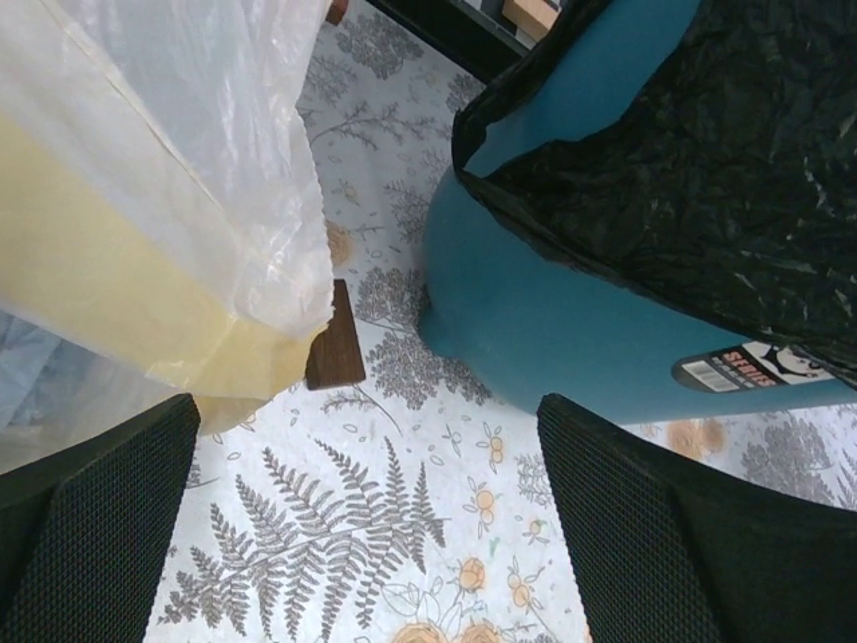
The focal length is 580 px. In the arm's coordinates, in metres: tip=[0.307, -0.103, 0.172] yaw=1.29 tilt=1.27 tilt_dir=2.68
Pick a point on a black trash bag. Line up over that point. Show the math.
Black trash bag: pixel (759, 181)
Where the gripper would land: (213, 465)
Offset right in the picture ≈ 0.099 m
Offset up in the picture ≈ 0.064 m
Picture right, in the arm's axes = (cos(yaw), sin(yaw)) = (cos(1.29), sin(1.29)) = (0.277, 0.961)
Picture up, in the arm's axes = (-sin(yaw), cos(yaw)) = (-0.961, 0.277)
Move = offset right * picture right + offset up * picture up = 0.099 * (0.277, 0.961) + 0.064 * (-0.961, 0.277) = (-0.034, 0.113) m
Target = tip + move = (0.307, -0.103) + (-0.034, 0.113) = (0.273, 0.010) m
Length of the move = sqrt((-0.034)^2 + 0.113^2) = 0.118 m
Lined up already (within 0.02 m)? 0.118 >= 0.02, so no
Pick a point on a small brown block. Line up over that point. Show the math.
Small brown block: pixel (334, 369)
Where the gripper would land: (213, 465)
Offset right in the picture ≈ 0.057 m
Offset up in the picture ≈ 0.054 m
Picture right, in the arm's axes = (cos(yaw), sin(yaw)) = (cos(1.29), sin(1.29)) = (0.277, 0.961)
Picture up, in the arm's axes = (-sin(yaw), cos(yaw)) = (-0.961, 0.277)
Move = offset right * picture right + offset up * picture up = 0.057 * (0.277, 0.961) + 0.054 * (-0.961, 0.277) = (-0.036, 0.070) m
Target = tip + move = (0.307, -0.103) + (-0.036, 0.070) = (0.271, -0.033) m
Length of the move = sqrt((-0.036)^2 + 0.070^2) = 0.079 m
Lined up already (within 0.02 m)? 0.079 >= 0.02, so no
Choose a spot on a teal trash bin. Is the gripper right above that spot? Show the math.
Teal trash bin: pixel (547, 328)
Where the gripper would land: (213, 465)
Offset right in the picture ≈ 0.126 m
Offset up in the picture ≈ 0.060 m
Picture right, in the arm's axes = (cos(yaw), sin(yaw)) = (cos(1.29), sin(1.29)) = (0.277, 0.961)
Picture up, in the arm's axes = (-sin(yaw), cos(yaw)) = (-0.961, 0.277)
Move = offset right * picture right + offset up * picture up = 0.126 * (0.277, 0.961) + 0.060 * (-0.961, 0.277) = (-0.023, 0.138) m
Target = tip + move = (0.307, -0.103) + (-0.023, 0.138) = (0.284, 0.035) m
Length of the move = sqrt((-0.023)^2 + 0.138^2) = 0.140 m
Lined up (within 0.02 m)? 0.140 >= 0.02, so no
